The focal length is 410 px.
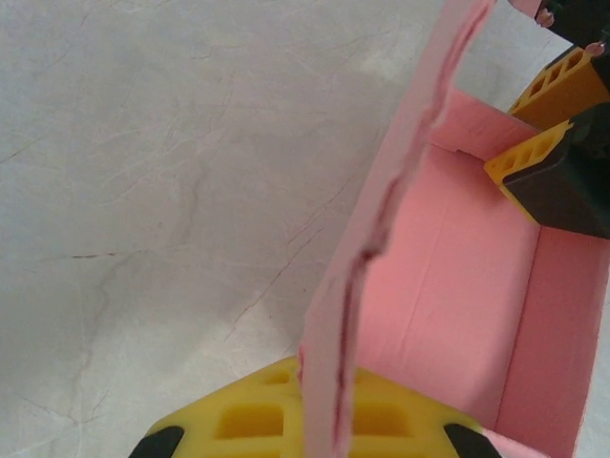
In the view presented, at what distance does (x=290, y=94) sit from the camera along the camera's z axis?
234mm

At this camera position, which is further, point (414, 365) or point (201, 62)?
point (201, 62)

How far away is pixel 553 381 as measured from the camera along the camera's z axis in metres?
0.185

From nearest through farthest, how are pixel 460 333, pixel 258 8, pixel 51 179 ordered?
pixel 51 179, pixel 460 333, pixel 258 8

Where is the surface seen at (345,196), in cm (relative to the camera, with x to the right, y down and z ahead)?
(2.2, -1.7, 22.4)

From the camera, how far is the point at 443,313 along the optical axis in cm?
21.4

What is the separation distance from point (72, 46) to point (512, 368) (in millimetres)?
279

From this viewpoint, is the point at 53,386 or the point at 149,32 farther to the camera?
the point at 149,32

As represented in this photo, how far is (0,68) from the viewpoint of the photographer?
0.197 m

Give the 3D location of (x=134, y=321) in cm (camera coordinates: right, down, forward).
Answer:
(-7.5, 4.1, 18.2)

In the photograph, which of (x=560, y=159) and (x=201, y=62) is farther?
(x=201, y=62)

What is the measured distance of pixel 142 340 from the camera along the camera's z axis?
0.181 m

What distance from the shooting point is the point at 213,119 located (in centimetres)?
21.8

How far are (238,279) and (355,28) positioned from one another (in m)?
0.175

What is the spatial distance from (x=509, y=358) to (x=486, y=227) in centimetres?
7.1

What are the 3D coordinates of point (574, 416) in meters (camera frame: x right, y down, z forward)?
(0.112, 0.078, 0.170)

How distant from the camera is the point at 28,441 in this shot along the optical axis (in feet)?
0.528

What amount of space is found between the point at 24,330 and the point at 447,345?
0.637 feet

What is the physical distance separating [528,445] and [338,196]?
146mm

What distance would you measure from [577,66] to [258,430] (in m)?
0.209

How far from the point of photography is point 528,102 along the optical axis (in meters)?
0.216

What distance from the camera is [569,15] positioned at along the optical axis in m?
0.135

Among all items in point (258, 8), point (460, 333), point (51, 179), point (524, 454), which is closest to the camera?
point (524, 454)
